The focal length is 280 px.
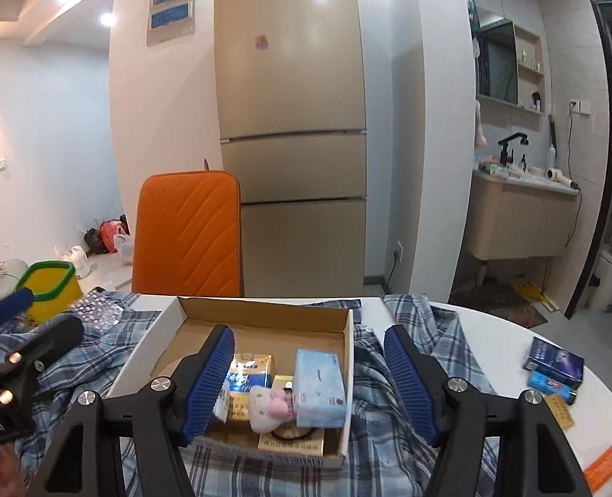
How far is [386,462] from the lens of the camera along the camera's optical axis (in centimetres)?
18.0

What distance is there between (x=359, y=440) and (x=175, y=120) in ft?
5.405

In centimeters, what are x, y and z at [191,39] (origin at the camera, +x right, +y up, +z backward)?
(-64.3, 117.1, -112.3)

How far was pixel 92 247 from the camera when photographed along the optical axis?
91.90 inches

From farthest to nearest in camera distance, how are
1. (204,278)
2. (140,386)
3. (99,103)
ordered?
(99,103) → (204,278) → (140,386)

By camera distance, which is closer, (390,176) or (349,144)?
(349,144)

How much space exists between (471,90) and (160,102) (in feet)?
5.202

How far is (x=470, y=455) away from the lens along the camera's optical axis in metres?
0.041

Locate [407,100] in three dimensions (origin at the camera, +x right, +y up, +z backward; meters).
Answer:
(0.461, 0.684, -1.082)

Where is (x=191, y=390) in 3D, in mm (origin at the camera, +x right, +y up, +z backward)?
(-34, -41, -68)

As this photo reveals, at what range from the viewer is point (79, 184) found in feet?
7.428

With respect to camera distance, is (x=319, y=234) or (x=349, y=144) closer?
(x=349, y=144)

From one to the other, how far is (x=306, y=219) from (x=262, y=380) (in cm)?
81.1

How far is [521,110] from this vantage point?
1191 millimetres

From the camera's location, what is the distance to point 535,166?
1.309 m

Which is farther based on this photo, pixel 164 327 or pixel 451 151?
pixel 451 151

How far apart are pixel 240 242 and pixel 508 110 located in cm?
174.2

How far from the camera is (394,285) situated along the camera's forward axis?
1.488 metres

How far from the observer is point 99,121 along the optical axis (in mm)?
2341

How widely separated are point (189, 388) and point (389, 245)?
5.257 ft

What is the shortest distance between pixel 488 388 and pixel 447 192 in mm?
1000

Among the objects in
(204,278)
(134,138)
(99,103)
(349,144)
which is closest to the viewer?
(204,278)

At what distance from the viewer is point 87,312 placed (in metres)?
0.342
